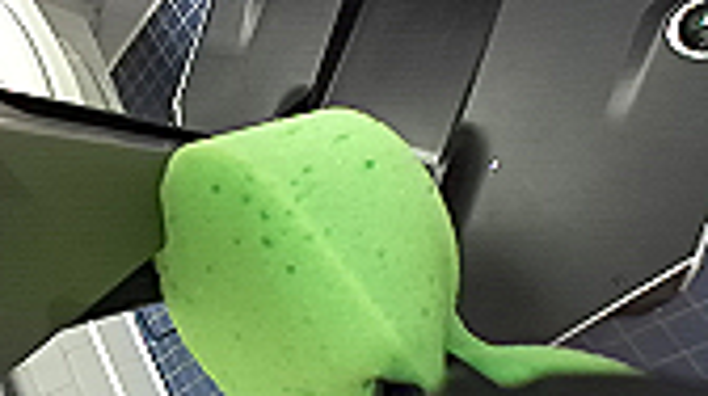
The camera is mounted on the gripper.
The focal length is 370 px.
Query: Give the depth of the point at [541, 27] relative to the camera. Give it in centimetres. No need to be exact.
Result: 38 cm
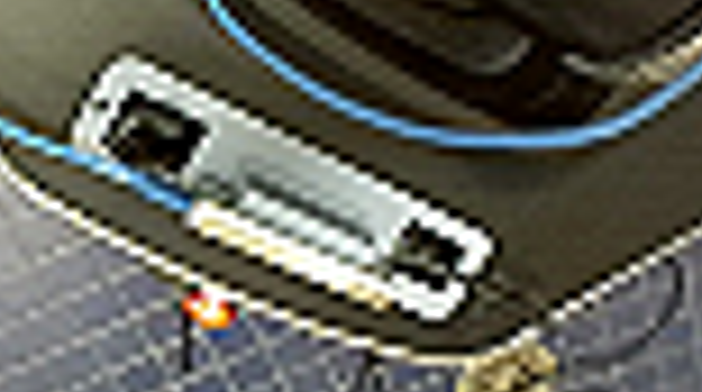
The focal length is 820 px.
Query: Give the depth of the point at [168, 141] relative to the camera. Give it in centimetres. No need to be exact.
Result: 36 cm
